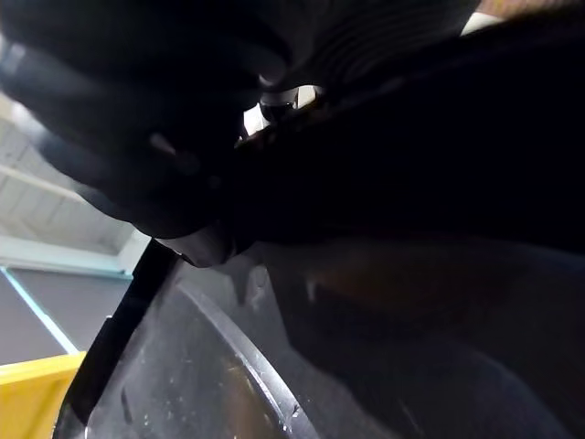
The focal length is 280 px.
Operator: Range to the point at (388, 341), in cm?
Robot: Around 8.9 centimeters.
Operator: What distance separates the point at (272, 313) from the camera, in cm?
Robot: Somewhere near 10.8 centimeters.
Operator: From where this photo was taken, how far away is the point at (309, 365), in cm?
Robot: That's 9.6 centimeters.
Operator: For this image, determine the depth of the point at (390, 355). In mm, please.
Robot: The depth is 89 millimeters.
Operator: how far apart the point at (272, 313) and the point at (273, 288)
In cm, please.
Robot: 0.9 centimeters or so.
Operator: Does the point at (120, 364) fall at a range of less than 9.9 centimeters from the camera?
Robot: Nope.
